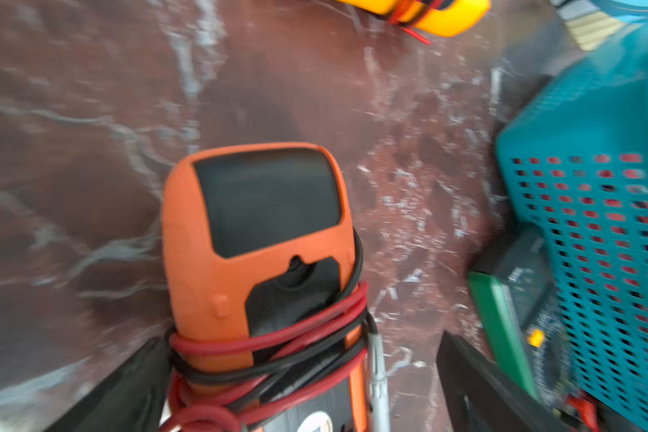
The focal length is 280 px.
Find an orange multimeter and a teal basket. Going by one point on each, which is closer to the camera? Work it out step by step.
Orange multimeter: pixel (262, 246), depth ~ 9.6 cm
Teal basket: pixel (602, 151), depth ~ 18.4 cm
Depths: 9.6 < 18.4
Answer: orange multimeter
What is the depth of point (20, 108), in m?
0.102
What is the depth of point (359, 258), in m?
0.120
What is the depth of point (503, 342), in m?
0.223
